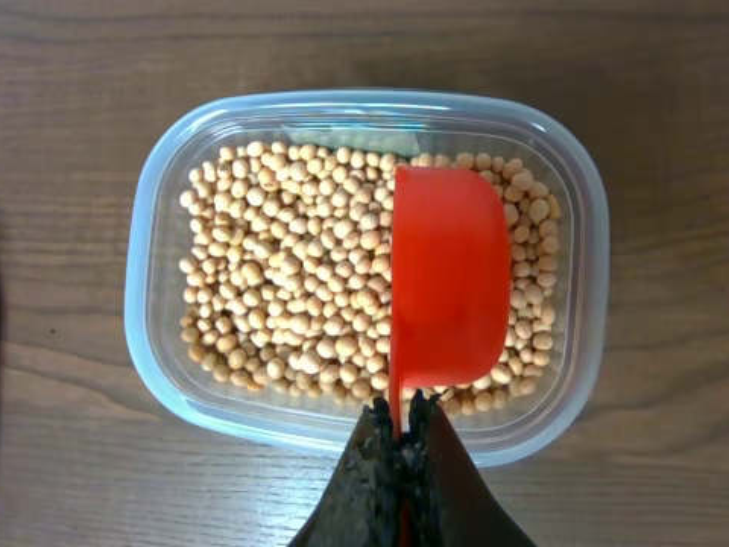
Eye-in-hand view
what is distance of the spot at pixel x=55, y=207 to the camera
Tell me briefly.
The depth is 10.8 inches.
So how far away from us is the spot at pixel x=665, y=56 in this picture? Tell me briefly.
I'd estimate 8.2 inches.
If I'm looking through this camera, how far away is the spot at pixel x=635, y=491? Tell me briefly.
About 8.0 inches.
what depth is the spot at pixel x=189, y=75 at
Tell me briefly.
The spot at pixel x=189, y=75 sits about 10.2 inches away.
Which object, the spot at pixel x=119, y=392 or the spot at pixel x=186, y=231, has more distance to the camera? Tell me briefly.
Looks like the spot at pixel x=119, y=392.
